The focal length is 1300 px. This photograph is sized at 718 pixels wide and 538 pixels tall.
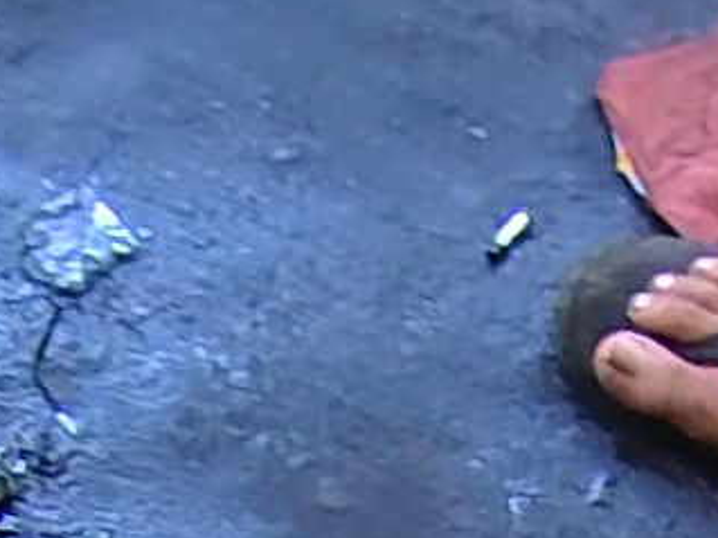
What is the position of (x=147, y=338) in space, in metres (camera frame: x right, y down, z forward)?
(-0.097, 0.032, 0.592)

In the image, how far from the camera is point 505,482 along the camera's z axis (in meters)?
0.574

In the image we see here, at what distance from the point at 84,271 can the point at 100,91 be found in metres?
0.108

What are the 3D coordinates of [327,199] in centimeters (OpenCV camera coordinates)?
(-1.6, -3.5, 64.6)

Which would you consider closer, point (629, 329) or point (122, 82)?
point (629, 329)

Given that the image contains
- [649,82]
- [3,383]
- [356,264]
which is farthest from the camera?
[649,82]

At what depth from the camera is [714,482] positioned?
571mm

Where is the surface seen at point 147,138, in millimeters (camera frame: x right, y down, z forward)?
(-106, -66, 650)

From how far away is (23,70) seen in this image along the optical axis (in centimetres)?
66.7

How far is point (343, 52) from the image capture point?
0.697 metres

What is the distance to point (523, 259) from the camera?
64.0cm

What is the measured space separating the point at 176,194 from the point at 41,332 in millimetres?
100

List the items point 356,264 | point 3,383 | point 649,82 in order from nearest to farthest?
point 3,383 → point 356,264 → point 649,82

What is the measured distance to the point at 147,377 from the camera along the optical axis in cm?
58.0

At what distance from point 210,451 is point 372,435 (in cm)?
7.2

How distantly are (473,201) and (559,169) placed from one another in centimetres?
5.4

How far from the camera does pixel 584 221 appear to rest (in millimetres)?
661

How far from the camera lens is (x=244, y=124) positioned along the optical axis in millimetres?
667

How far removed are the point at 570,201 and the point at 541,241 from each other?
0.107 ft

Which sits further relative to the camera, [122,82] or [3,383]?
[122,82]

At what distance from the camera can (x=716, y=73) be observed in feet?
2.378

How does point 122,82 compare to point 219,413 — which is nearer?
point 219,413

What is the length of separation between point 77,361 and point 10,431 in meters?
0.044
